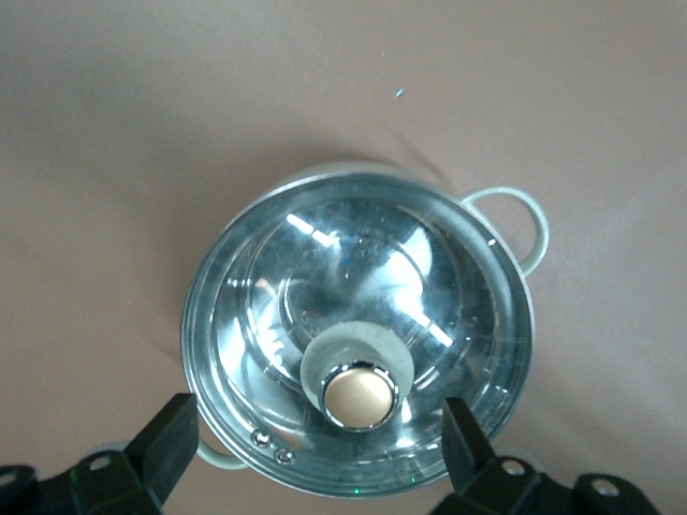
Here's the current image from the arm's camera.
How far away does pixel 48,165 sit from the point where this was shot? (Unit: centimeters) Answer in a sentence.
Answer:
It's roughly 38.1 centimetres from the lens.
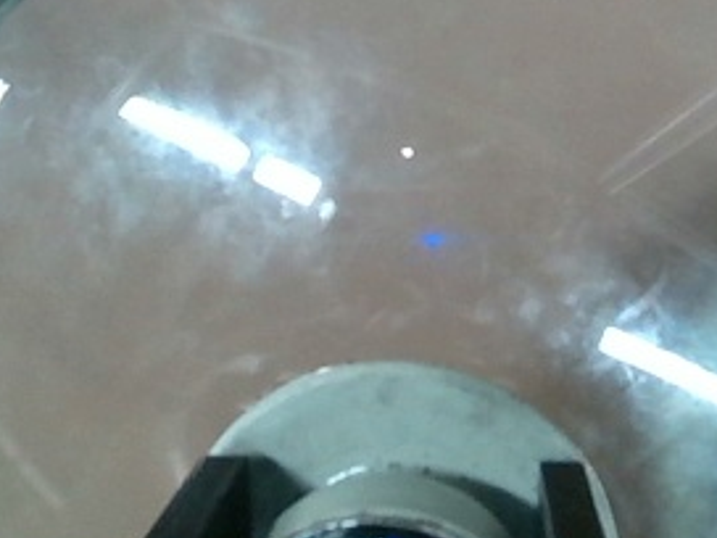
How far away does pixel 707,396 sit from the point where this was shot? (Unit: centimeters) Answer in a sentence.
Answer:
It's roughly 27.9 centimetres from the lens.
